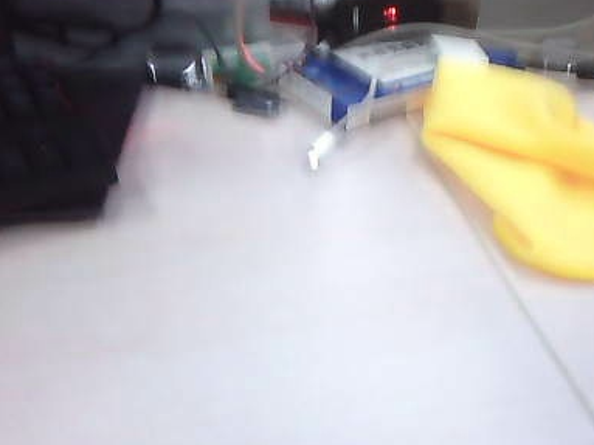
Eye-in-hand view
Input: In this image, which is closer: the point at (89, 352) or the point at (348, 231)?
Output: point at (89, 352)
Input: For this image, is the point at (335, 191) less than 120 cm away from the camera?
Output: Yep.
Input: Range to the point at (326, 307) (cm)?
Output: 38.1
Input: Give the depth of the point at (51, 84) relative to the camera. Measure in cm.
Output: 48.2
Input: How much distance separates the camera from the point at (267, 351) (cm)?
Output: 35.4
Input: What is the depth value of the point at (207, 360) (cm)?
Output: 34.8
